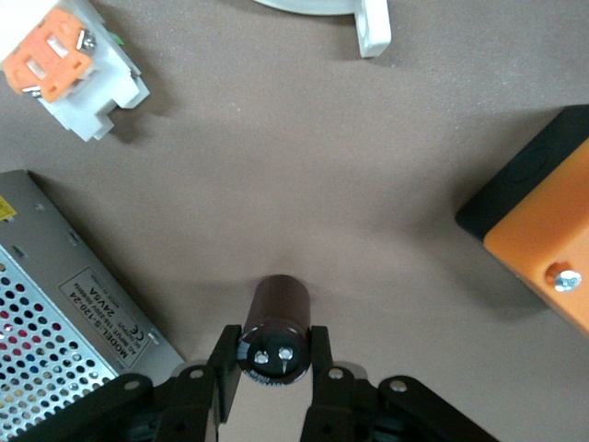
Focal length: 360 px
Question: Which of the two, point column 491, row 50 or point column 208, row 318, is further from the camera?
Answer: point column 208, row 318

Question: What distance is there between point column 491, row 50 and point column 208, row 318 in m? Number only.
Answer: 0.180

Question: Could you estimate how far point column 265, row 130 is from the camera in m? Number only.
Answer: 0.158

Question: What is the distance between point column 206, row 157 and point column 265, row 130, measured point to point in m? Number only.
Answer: 0.030

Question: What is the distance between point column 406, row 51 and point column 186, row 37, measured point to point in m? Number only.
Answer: 0.092

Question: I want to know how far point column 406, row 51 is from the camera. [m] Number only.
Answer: 0.147

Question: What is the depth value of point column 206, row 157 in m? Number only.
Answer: 0.162

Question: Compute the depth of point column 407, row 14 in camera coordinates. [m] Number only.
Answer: 0.144

